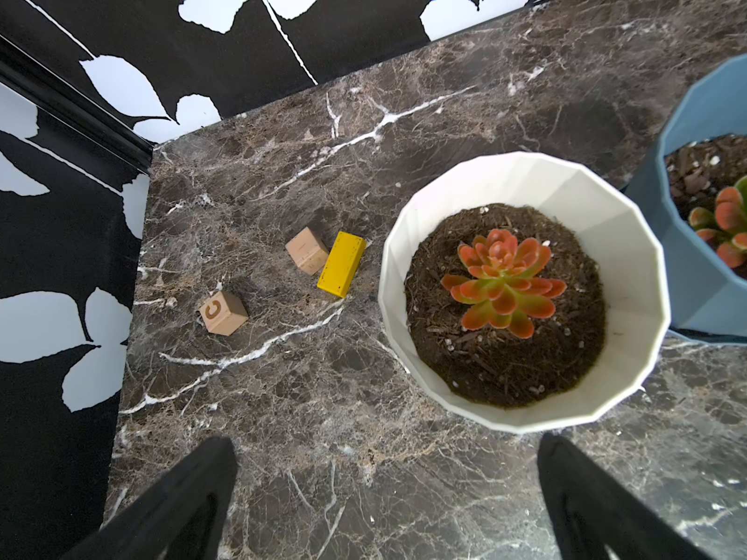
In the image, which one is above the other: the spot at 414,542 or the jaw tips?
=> the jaw tips
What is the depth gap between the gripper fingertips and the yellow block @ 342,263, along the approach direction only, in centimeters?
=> 22
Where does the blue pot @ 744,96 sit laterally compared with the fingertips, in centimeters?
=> right: 21
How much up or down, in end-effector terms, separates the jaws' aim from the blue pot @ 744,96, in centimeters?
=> up: 9
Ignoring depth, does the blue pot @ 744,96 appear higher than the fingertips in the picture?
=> yes
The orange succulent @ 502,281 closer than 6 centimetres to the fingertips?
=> no
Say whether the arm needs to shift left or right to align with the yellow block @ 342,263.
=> left
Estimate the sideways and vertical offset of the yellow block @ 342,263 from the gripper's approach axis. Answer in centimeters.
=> left: 4, then down: 5
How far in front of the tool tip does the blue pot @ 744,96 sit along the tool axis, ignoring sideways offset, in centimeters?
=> 14
